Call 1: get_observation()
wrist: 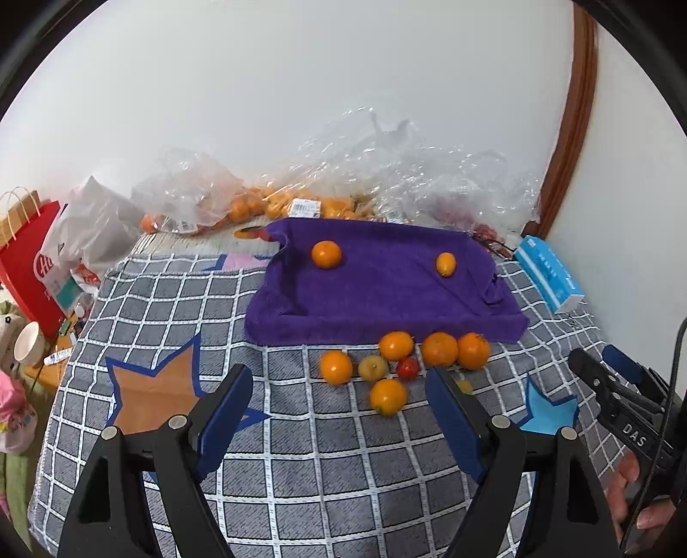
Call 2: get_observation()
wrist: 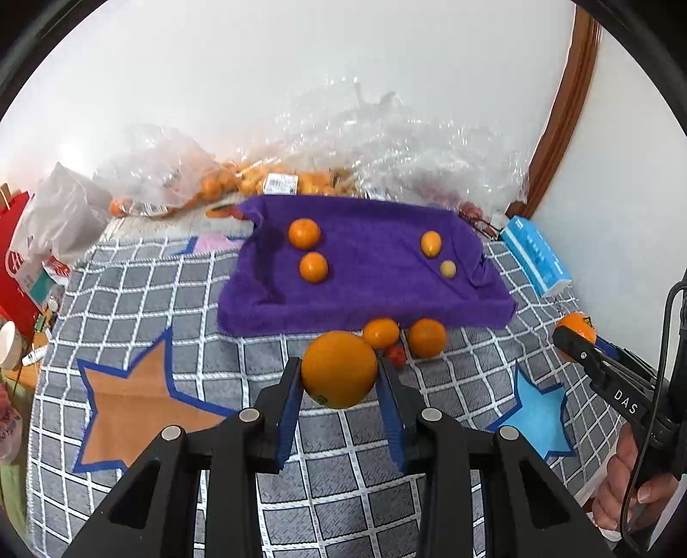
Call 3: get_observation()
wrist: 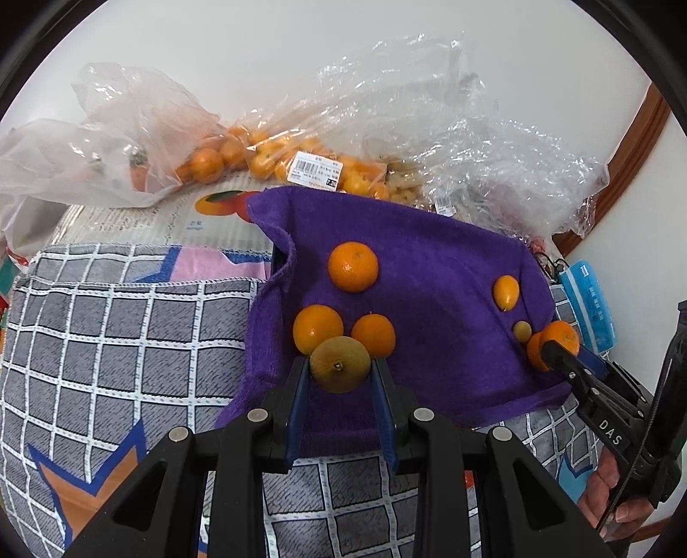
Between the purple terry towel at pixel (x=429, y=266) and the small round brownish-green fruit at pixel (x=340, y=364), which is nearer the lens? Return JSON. {"estimate": "small round brownish-green fruit"}
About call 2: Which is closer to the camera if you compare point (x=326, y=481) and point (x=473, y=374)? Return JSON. {"estimate": "point (x=326, y=481)"}
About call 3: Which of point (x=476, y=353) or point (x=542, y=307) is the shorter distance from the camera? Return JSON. {"estimate": "point (x=476, y=353)"}
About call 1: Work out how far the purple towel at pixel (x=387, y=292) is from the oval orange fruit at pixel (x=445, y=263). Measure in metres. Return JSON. {"estimate_m": 0.112}
